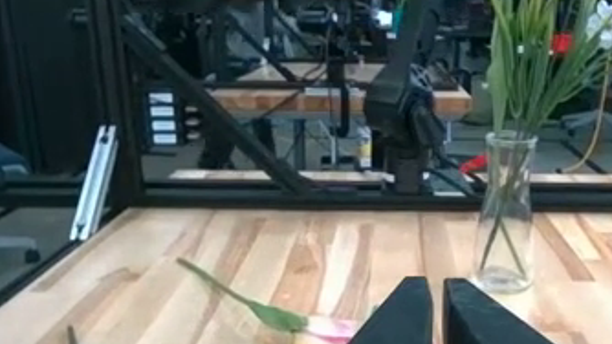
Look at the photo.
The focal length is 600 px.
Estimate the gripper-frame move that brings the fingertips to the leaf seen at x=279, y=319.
left 4.1 inches, down 7.9 inches, forward 12.8 inches

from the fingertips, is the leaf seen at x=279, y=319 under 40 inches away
yes

